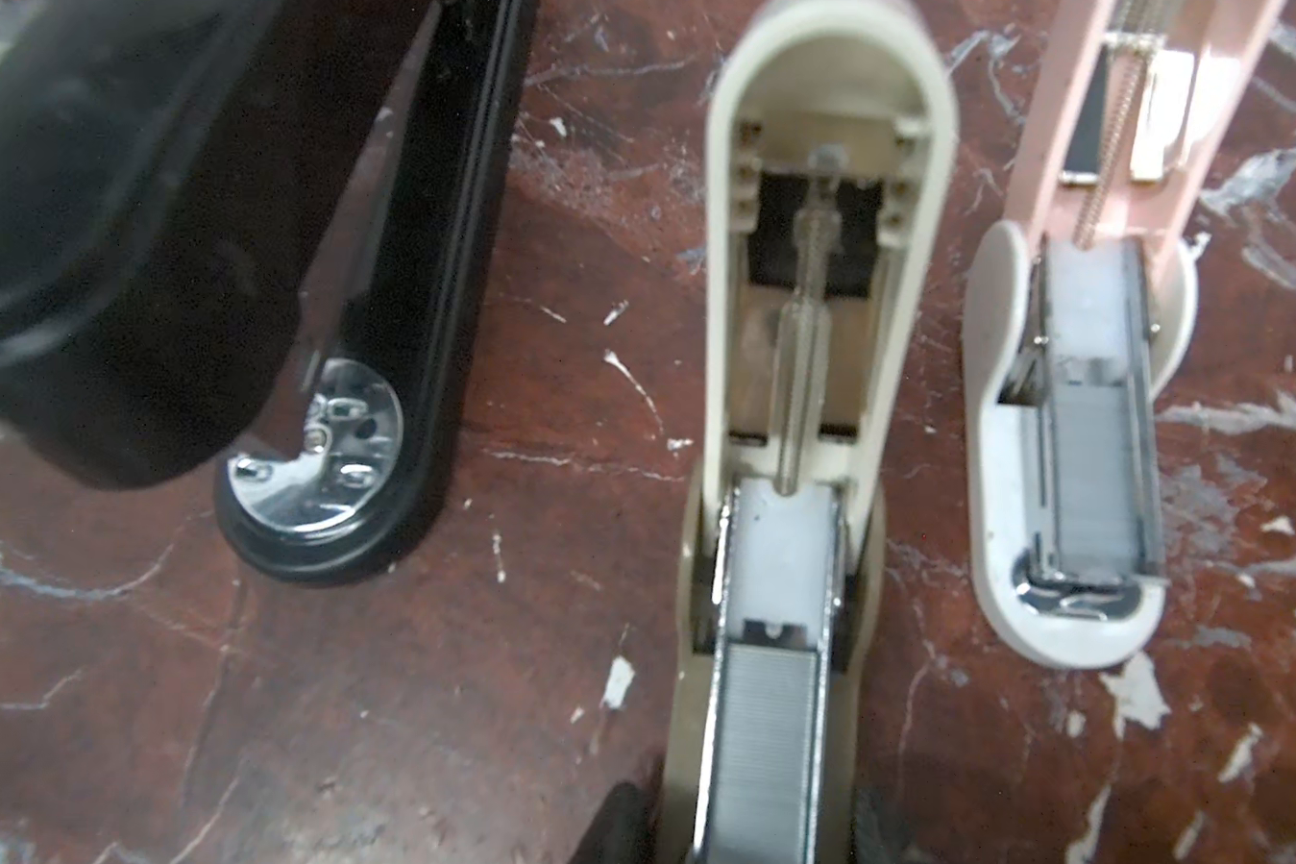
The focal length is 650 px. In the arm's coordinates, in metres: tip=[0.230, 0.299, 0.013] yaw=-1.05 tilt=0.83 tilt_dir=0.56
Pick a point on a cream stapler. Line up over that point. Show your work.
Cream stapler: pixel (770, 662)
Where the gripper would land: (733, 815)
Error right in the picture ≈ 0.006 m
Error up in the picture ≈ 0.018 m
Picture right, in the arm's axes = (cos(yaw), sin(yaw)) = (cos(-1.05), sin(-1.05)) = (0.498, -0.867)
Picture up, in the arm's axes = (-sin(yaw), cos(yaw)) = (0.867, 0.498)
Move = error right × picture right + error up × picture up = 0.006 × (0.498, -0.867) + 0.018 × (0.867, 0.498) = (0.019, 0.004) m
New position = tip + move = (0.230, 0.299) + (0.019, 0.004) = (0.249, 0.303) m
Length of the move = √(0.019² + 0.004²) = 0.019 m
Lined up before moving (within 0.02 m)? 0.019 < 0.02, so yes
